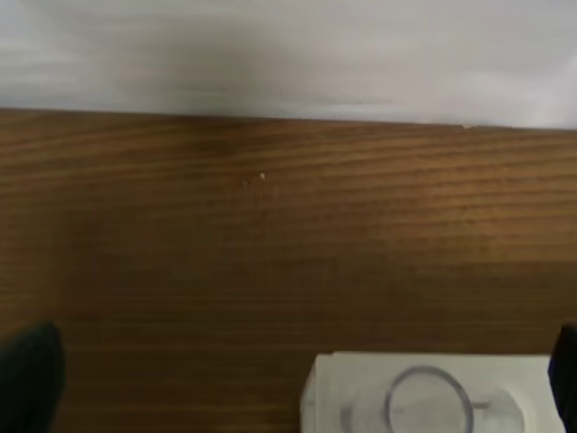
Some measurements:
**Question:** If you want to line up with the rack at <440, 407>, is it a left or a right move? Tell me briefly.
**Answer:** The rack at <440, 407>? right.

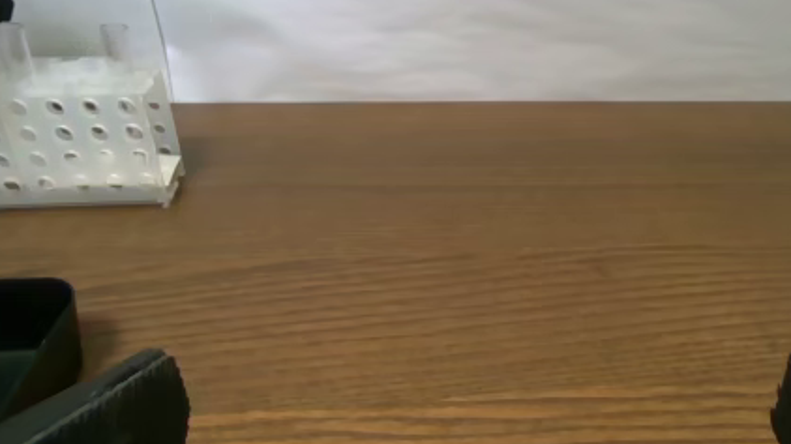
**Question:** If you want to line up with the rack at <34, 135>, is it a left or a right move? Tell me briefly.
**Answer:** The rack at <34, 135>? left.

